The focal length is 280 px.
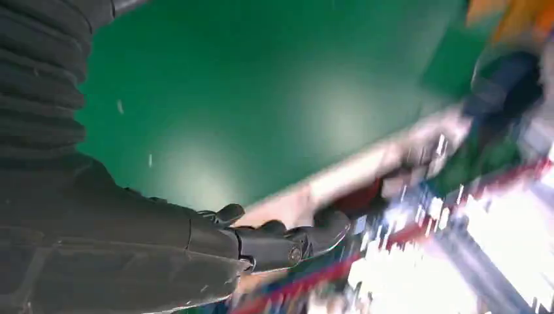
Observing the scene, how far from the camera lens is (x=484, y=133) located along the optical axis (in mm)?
792

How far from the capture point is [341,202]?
3.168 feet

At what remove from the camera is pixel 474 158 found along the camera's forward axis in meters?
2.582

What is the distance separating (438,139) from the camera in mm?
908

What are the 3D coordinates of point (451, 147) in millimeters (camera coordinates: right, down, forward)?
(628, -41, 1014)

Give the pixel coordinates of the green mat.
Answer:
[261, 98]

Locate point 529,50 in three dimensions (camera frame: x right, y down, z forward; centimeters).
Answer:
(57.0, -24.5, 63.3)

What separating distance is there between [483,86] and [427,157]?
0.312 meters

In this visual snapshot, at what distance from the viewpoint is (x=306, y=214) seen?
102.8 centimetres

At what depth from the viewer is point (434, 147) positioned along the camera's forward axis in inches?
37.76

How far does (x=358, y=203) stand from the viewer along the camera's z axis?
962 mm

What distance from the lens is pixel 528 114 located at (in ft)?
2.137
